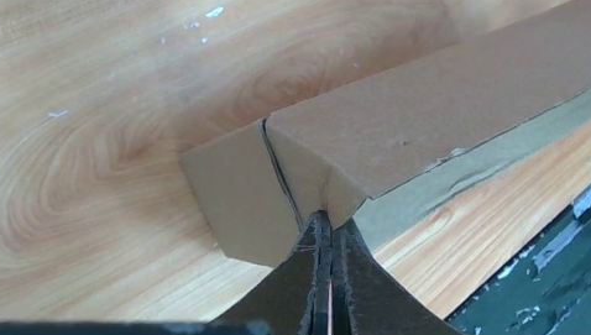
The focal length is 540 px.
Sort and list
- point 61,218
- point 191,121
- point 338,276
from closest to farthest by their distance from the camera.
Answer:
point 338,276 < point 61,218 < point 191,121

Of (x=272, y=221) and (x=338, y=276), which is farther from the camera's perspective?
(x=272, y=221)

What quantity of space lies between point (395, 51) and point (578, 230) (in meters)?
0.205

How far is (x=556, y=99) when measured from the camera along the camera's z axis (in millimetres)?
169

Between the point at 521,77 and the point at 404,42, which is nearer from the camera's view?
the point at 521,77

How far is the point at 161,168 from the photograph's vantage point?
23.5 centimetres

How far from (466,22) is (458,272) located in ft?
0.498

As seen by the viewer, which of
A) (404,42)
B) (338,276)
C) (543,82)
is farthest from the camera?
(404,42)

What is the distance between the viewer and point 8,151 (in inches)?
8.18

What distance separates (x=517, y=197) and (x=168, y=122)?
0.231 metres

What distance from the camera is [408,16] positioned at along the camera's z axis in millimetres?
294

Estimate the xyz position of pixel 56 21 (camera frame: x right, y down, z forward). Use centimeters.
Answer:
(-9.2, -5.7, 21.3)

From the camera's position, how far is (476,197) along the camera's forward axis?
32.5 cm

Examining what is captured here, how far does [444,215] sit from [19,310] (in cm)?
22.1

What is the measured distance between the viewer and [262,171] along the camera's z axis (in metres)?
0.178

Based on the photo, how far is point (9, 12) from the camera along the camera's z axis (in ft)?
0.674

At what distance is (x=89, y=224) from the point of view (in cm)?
22.2

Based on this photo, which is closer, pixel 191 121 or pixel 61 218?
pixel 61 218

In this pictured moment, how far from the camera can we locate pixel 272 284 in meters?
0.094

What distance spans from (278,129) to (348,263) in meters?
0.066

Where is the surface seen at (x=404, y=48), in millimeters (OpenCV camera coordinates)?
(61, -66, 293)

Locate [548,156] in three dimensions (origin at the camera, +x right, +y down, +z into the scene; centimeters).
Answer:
(17.5, -0.8, 35.7)

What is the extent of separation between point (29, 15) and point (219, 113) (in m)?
0.083
